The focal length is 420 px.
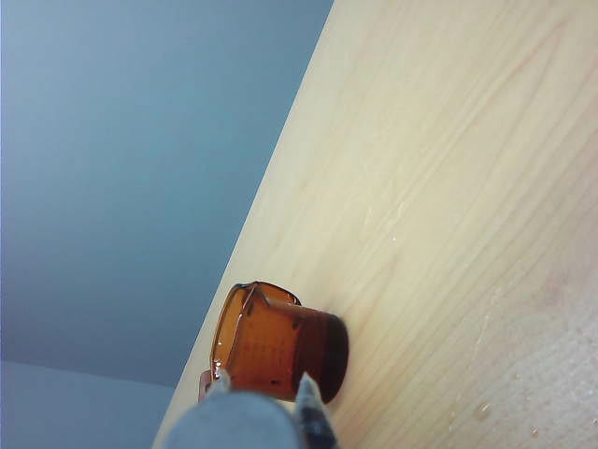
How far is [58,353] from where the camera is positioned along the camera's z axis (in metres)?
2.079

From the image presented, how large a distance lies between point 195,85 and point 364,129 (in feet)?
3.800

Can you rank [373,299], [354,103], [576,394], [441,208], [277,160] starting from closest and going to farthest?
1. [576,394]
2. [441,208]
3. [373,299]
4. [354,103]
5. [277,160]

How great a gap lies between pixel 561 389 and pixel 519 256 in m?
0.042

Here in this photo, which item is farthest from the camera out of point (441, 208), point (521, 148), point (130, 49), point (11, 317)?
point (11, 317)

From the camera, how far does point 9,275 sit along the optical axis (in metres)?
1.761

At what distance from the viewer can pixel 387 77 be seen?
28.5 centimetres

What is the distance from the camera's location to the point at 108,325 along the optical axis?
2.019 m

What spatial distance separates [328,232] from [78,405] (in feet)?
7.707

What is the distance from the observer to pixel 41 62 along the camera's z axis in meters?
1.233

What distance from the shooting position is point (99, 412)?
216.4cm

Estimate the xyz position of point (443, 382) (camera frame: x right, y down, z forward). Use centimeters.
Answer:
(5.1, 5.8, 15.6)

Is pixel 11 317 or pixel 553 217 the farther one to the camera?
pixel 11 317

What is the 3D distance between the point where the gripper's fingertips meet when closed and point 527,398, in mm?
79

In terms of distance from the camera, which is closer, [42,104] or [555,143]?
[555,143]

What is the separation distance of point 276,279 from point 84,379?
231.3 centimetres

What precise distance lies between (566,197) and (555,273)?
0.93 inches

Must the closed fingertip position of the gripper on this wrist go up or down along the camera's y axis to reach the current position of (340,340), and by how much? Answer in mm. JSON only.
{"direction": "down", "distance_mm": 27}

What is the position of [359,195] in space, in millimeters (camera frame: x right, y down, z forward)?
(35, -17, 273)

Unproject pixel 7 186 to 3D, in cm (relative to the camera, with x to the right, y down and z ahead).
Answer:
(-99.3, -12.2, 142.8)

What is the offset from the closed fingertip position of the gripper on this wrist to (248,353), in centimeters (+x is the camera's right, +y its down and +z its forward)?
(-1.8, 2.6, 11.0)

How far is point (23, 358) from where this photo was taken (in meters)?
2.061

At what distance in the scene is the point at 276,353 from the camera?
0.213 m

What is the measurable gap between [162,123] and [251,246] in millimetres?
1007

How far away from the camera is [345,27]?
0.416 metres

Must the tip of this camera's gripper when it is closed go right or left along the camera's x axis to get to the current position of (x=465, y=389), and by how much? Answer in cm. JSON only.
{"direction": "right", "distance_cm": 6.4}

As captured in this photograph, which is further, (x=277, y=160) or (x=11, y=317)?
(x=11, y=317)
